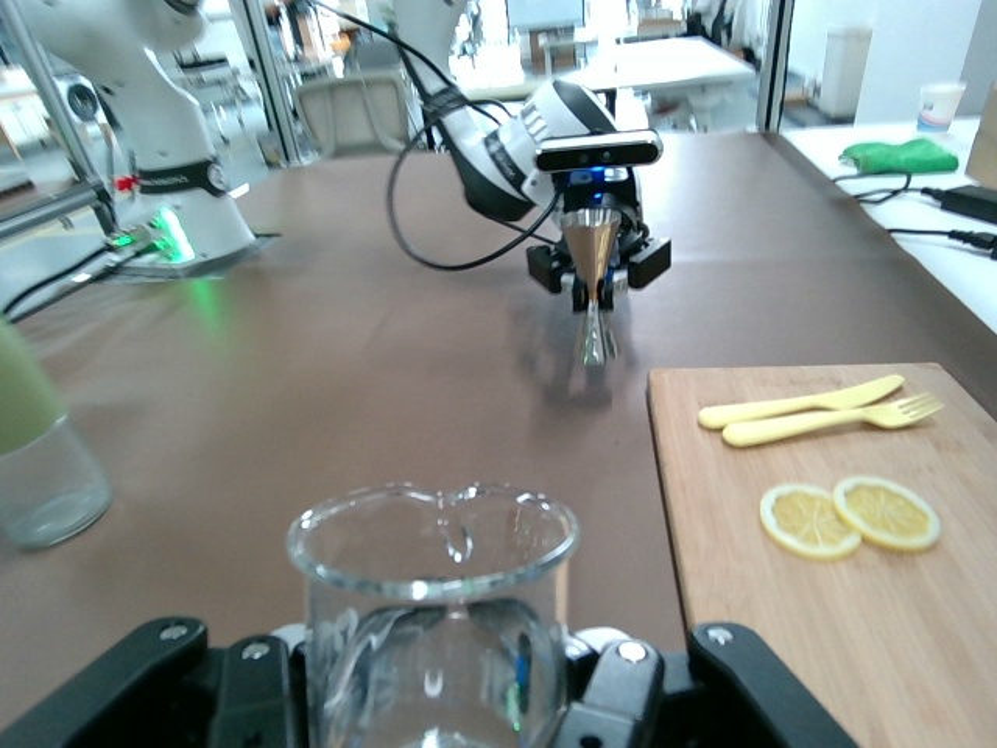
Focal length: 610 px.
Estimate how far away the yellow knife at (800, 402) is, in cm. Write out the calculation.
Physical size ≈ 16.6 cm
Opposite edges: (698, 421), (901, 385)
Size in pixels = √((901 - 698)² + (421 - 385)²) = 206 px
Depth = focal length · physical size / size in pixels = 610 · 16.6 / 206 = 49.2 cm
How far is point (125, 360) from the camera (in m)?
0.69
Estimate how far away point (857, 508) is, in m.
0.37
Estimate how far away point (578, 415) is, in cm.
51.6
